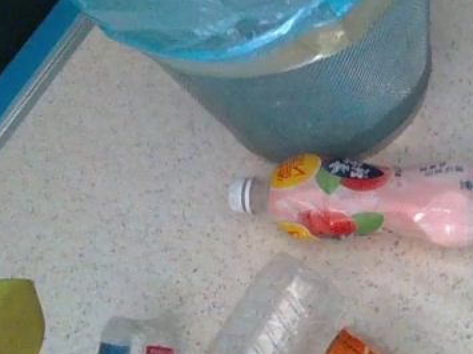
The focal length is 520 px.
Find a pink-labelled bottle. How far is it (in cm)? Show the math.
Pixel: (319, 197)
Opposite edges: (359, 235), (363, 164)
Span in pixels = sqrt((363 - 359)^2 + (235 - 164)^2) = 71 px
Actual span: about 5.4 cm
Distance from the camera = focal length * actual span / span in pixels = 520 * 5.4 / 71 = 39.5 cm
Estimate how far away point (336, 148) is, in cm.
43.5
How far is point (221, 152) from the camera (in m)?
0.515
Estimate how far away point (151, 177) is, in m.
0.525
